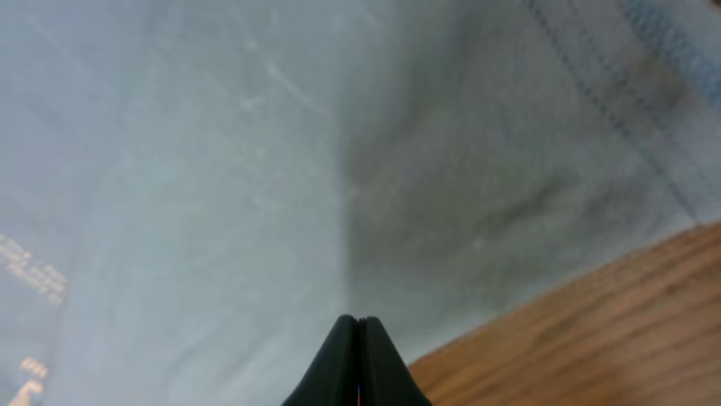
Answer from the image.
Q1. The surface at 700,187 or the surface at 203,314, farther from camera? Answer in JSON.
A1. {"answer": "surface at 203,314"}

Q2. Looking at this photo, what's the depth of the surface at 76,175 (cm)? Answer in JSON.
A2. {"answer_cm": 15.1}

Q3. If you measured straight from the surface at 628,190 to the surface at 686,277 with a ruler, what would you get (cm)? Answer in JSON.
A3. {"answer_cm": 4.0}

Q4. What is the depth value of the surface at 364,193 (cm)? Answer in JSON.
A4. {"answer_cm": 12.8}

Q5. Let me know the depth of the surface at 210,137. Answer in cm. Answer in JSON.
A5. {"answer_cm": 13.0}

